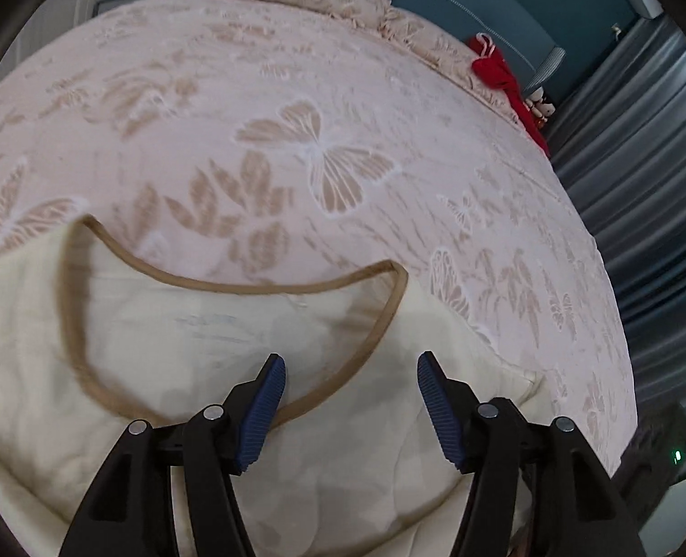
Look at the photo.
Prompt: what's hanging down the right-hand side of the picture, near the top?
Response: a grey-blue curtain

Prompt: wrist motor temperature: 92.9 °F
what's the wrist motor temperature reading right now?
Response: 92.9 °F

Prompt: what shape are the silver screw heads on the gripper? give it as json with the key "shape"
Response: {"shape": "round"}

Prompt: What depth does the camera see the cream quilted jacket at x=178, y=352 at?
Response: about 11.4 cm

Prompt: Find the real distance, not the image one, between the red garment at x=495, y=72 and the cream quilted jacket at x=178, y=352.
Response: about 128.1 cm

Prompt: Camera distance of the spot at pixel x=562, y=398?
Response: about 22.6 cm

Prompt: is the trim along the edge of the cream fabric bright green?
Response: no, it's tan brown

